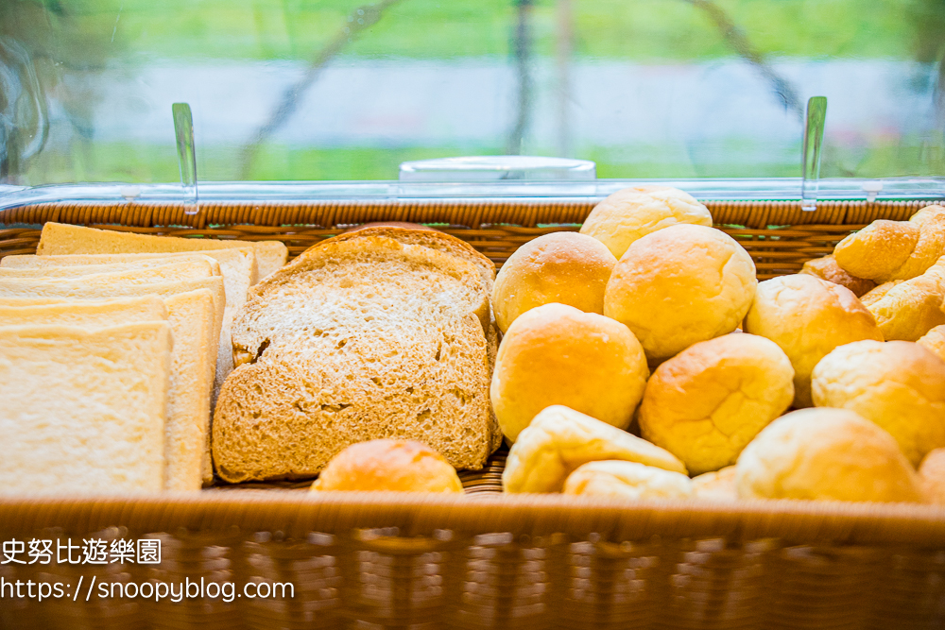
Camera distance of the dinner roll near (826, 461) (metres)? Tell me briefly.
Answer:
The dinner roll near (826, 461) sits about 0.288 m away.
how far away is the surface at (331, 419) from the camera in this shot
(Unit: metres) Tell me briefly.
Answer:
It's about 0.426 m away.
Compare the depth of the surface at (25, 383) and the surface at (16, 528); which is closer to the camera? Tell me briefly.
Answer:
The surface at (16, 528) sits closer.
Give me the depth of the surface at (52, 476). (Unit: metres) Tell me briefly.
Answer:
Roughly 0.359 m.
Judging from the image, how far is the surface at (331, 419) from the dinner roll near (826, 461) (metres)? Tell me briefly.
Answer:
I'd say 0.257 m.
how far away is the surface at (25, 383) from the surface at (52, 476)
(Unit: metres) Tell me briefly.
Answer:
I get 0.061 m.
